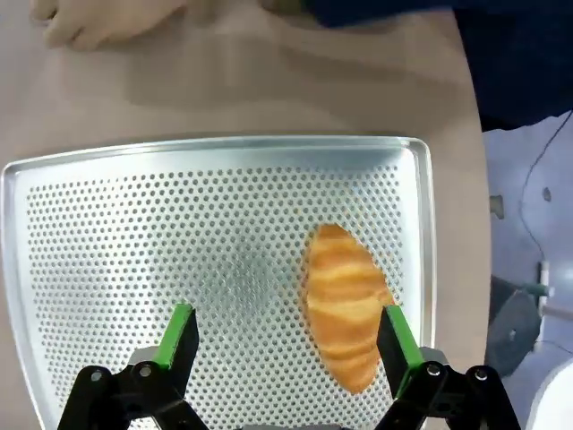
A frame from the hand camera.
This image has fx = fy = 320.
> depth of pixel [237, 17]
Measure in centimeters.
~26.7 centimeters.
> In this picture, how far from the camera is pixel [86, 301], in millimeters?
~241 millimeters.
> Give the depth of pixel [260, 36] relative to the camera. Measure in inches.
~10.6 inches.
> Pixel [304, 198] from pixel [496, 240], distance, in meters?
~1.412 meters.
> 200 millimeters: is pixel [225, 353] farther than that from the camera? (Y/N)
Y.
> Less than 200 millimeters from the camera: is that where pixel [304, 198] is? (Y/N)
N.
